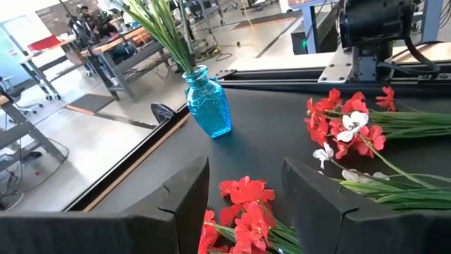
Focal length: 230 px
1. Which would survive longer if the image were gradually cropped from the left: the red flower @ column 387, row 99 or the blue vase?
the red flower
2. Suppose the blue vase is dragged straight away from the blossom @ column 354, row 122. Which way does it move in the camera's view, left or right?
left
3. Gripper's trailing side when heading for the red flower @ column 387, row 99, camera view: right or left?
left
